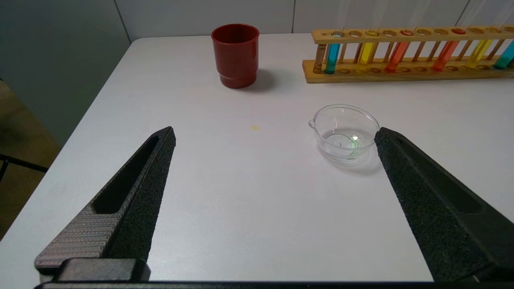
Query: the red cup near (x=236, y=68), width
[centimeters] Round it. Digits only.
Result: 7
